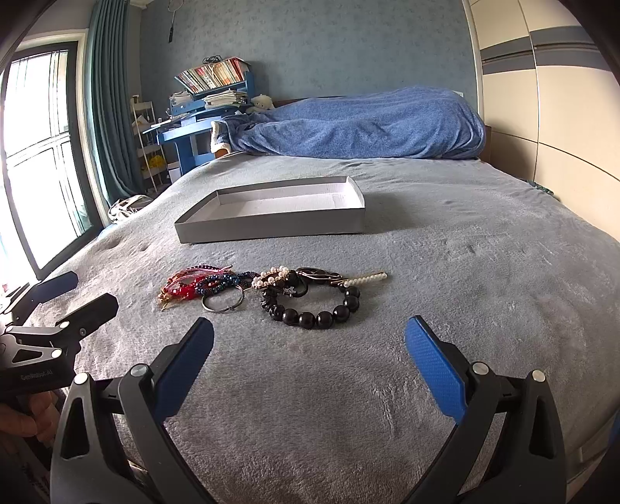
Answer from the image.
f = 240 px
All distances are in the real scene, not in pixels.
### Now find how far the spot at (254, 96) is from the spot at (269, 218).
approx. 1776 millimetres

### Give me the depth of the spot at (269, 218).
approx. 318 millimetres

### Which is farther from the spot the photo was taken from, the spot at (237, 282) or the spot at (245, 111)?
the spot at (245, 111)

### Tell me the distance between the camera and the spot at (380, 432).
approx. 108 millimetres

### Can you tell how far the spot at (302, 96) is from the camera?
approx. 1589 millimetres

